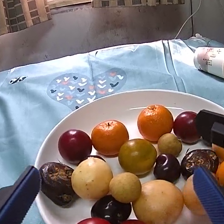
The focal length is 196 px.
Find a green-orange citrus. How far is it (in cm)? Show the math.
Location: (137, 156)
Opposite edges: (119, 150), (155, 161)
Size in pixels = √((155 - 119)² + (161 - 150)²) = 38 px
True size ≈ 3.9 cm
Depth = focal length · true size / size in pixels = 196 · 3.9 / 38 = 20.1 cm
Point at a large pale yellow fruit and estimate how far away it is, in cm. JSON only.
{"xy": [157, 203], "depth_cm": 14.2}
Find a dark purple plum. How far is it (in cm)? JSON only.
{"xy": [111, 211], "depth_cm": 14.7}
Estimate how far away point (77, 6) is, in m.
0.871
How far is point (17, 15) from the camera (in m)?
0.734
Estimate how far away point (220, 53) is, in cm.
34.5
